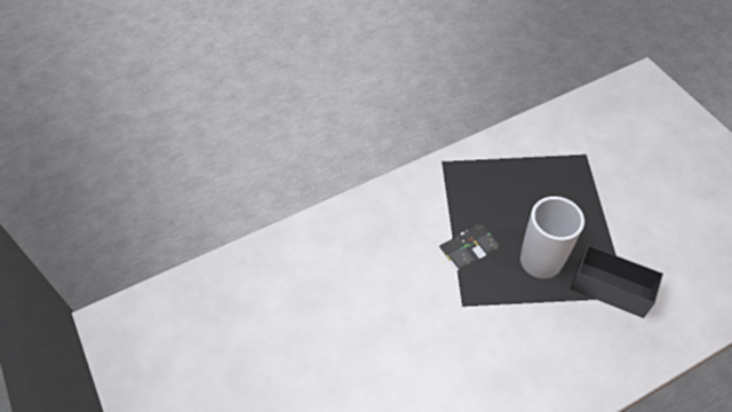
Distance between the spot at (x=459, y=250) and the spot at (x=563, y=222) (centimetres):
17.0
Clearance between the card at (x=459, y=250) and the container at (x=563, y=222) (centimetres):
3.6
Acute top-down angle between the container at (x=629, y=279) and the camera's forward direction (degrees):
62
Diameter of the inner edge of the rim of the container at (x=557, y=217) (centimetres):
6.7
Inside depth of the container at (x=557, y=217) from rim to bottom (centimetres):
11.9
